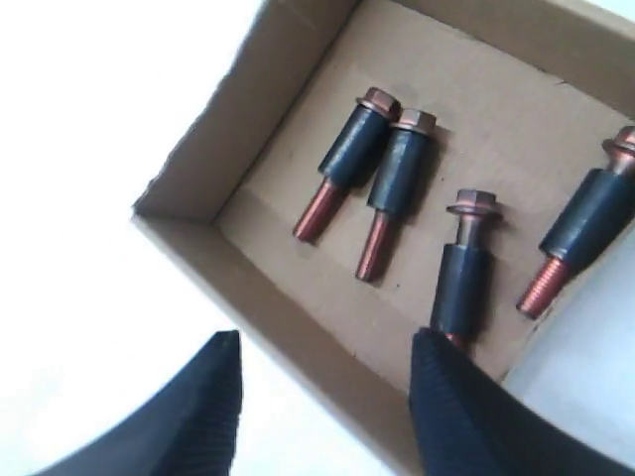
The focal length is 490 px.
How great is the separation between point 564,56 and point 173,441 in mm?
176

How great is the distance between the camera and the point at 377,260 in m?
0.213

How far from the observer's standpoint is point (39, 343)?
298 millimetres

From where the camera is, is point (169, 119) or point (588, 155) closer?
point (588, 155)

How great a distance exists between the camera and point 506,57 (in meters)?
0.208

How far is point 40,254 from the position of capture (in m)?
0.308

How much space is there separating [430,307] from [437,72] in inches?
4.07

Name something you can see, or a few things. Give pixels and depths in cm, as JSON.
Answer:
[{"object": "open brown cardboard box", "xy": [298, 322], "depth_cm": 21.3}]

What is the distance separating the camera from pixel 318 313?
0.228 m

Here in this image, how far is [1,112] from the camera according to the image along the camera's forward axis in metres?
0.344

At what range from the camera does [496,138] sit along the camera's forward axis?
205 mm

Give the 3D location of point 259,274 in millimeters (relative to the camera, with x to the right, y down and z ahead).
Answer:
(-31, 28, 237)

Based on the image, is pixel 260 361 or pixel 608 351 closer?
pixel 608 351

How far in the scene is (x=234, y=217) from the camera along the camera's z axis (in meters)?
0.252

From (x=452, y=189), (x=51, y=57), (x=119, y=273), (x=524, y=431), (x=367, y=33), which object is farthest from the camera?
(x=51, y=57)

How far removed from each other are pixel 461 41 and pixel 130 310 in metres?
0.219

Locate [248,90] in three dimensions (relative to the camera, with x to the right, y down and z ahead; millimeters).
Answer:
(-32, -55, 215)

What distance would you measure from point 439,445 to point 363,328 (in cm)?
12.7
